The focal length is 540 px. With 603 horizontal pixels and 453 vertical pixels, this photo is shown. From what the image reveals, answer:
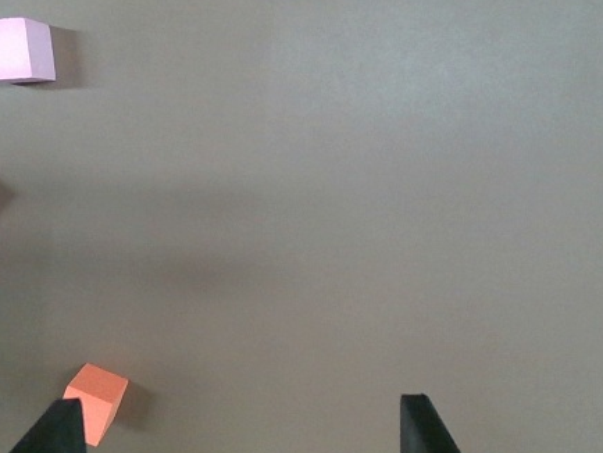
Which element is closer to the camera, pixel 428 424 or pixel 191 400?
pixel 428 424

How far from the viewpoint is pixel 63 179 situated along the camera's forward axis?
639 millimetres

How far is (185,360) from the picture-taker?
68.7 centimetres

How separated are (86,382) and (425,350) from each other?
1.368ft

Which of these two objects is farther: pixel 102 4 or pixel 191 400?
pixel 191 400

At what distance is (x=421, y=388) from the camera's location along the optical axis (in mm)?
686

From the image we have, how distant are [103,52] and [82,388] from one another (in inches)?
15.67

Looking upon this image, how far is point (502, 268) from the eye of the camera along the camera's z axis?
0.649 meters

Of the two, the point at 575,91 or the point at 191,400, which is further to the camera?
the point at 191,400

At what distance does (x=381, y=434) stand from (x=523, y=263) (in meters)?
0.280

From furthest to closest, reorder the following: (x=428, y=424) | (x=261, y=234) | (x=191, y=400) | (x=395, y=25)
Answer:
(x=191, y=400) > (x=261, y=234) > (x=395, y=25) > (x=428, y=424)

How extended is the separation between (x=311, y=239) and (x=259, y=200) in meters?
0.078

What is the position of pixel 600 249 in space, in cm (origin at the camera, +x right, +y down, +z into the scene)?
(35.0, 2.7, 64.1)

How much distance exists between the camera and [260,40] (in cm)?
59.7

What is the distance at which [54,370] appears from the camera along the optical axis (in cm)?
69.6

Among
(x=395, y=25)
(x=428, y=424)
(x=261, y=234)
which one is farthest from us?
(x=261, y=234)

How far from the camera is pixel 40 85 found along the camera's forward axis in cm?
61.4

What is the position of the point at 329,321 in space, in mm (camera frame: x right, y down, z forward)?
(34, 117, 670)

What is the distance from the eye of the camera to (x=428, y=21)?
0.588 m

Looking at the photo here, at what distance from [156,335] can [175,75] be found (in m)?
0.323

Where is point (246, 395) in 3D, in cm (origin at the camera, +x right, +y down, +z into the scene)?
(-7.1, 21.7, 69.5)

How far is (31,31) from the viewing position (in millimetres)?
556

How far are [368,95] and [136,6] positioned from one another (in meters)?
0.281
